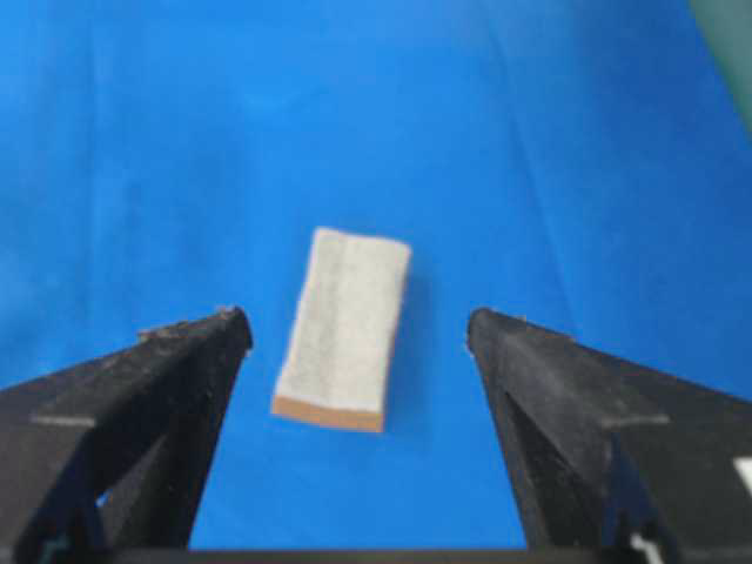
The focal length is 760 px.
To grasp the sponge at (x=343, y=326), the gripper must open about 5.4 cm.
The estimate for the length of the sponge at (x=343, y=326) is 11.2 cm.
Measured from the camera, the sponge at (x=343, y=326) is 41.2 cm away.
